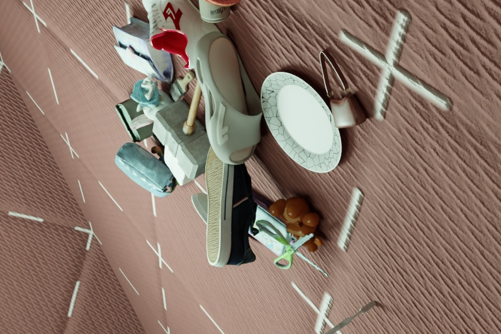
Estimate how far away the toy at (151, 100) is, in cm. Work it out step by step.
Opposite edges: (148, 77), (148, 125)
True size across the view ≈ 11.5 cm
Size in pixels = 125 - 77 = 48 px
Focal length ≈ 580 px
Distance from the camera = focal length × true size / size in pixels = 580 × 11.5 / 48 = 139.0 cm
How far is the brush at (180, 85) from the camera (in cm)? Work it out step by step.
Opposite edges: (193, 71), (171, 97)
True size across the view ≈ 7.9 cm
Size in pixels = √((193 - 171)² + (97 - 71)²) = 34 px
Distance from the camera = focal length × true size / size in pixels = 580 × 7.9 / 34 = 134.8 cm
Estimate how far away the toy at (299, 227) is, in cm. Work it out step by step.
Opposite edges: (278, 199), (323, 244)
True size across the view ≈ 12.1 cm
Size in pixels = √((323 - 278)² + (244 - 199)²) = 64 px
Distance from the camera = focal length × true size / size in pixels = 580 × 12.1 / 64 = 109.7 cm
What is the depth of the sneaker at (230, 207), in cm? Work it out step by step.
Opposite edges: (210, 147), (212, 265)
True size across the view ≈ 24.0 cm
Size in pixels = √((212 - 210)² + (265 - 147)²) = 118 px
Distance from the camera = focal length × true size / size in pixels = 580 × 24.0 / 118 = 118.0 cm
